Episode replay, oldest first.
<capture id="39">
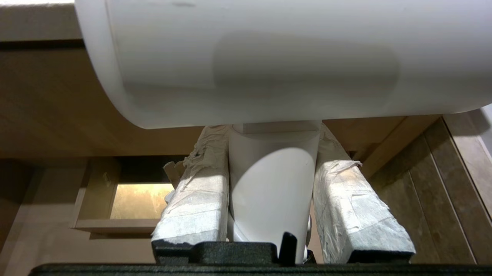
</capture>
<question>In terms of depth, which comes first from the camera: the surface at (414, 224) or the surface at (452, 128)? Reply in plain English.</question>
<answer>The surface at (452, 128) is closer to the camera.</answer>
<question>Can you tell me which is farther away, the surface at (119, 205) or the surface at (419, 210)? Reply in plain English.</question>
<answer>I think the surface at (119, 205).</answer>
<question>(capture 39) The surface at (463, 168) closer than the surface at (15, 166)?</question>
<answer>yes</answer>
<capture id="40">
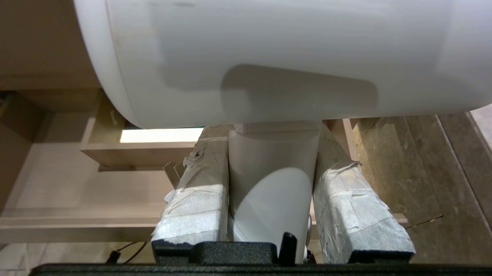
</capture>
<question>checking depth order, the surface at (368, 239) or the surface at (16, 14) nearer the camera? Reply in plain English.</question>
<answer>The surface at (368, 239), it seems.</answer>
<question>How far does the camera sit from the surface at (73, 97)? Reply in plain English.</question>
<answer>Depth: 611 millimeters.</answer>
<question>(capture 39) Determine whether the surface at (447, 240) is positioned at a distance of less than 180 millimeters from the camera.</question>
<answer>no</answer>
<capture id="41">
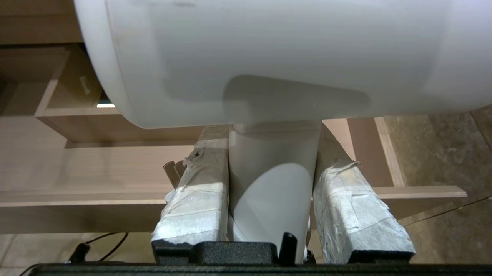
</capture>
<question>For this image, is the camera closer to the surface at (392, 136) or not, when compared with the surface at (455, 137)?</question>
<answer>no</answer>
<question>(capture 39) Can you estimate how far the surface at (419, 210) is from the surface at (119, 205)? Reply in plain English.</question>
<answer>Looks like 618 millimeters.</answer>
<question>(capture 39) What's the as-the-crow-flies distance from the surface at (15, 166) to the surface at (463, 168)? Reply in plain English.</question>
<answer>Estimated: 873 millimeters.</answer>
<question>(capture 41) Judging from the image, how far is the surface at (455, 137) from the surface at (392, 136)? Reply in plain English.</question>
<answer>Close to 128 millimeters.</answer>
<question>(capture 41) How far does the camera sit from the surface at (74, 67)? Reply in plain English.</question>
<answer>Close to 476 millimeters.</answer>
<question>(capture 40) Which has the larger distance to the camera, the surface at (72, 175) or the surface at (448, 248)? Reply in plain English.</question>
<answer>The surface at (72, 175) lies farther out.</answer>
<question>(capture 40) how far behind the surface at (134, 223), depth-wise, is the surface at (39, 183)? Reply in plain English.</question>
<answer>It's 154 millimeters deeper.</answer>
